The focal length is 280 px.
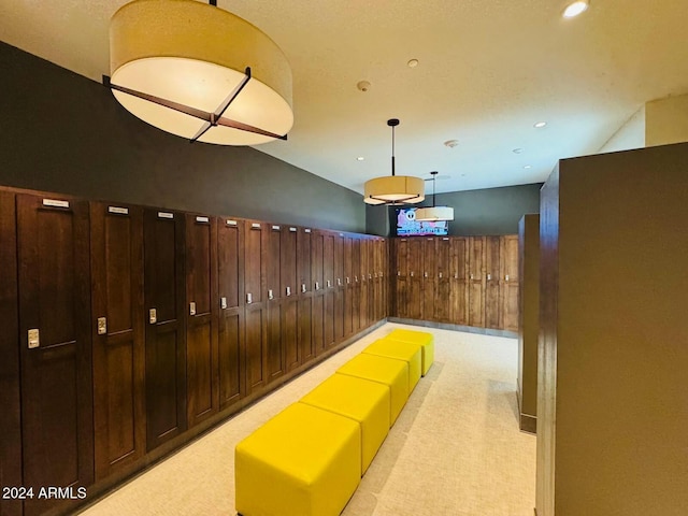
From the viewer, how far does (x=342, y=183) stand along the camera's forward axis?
237 inches

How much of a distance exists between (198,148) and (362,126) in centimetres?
193

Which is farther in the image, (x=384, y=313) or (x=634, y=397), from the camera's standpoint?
(x=384, y=313)

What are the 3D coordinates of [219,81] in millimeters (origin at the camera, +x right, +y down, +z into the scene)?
(-514, -733, 1147)

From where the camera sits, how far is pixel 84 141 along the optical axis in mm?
2307

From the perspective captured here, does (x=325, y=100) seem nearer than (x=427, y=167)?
Yes

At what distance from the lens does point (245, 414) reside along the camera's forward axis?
3102 millimetres

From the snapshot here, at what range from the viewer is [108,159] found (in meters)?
2.45

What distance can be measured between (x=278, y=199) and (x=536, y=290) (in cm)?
362

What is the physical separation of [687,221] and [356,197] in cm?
606

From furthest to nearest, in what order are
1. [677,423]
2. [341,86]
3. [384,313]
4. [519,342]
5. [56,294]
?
1. [384,313]
2. [519,342]
3. [341,86]
4. [56,294]
5. [677,423]

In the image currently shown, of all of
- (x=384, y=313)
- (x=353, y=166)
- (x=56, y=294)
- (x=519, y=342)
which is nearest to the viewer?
(x=56, y=294)

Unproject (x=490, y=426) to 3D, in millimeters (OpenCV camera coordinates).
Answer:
(1539, 1764, 2904)

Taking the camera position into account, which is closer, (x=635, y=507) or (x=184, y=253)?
(x=635, y=507)

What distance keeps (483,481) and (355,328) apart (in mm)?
3582

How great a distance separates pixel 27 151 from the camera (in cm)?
204

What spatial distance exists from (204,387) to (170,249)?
139cm

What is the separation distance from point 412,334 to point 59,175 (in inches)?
175

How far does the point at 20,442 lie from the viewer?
66.7 inches

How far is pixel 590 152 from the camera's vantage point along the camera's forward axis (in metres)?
4.29

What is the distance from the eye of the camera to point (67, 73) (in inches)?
87.5

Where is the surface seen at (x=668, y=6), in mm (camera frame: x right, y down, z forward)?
(1936, -1499, 1654)

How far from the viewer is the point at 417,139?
368 cm
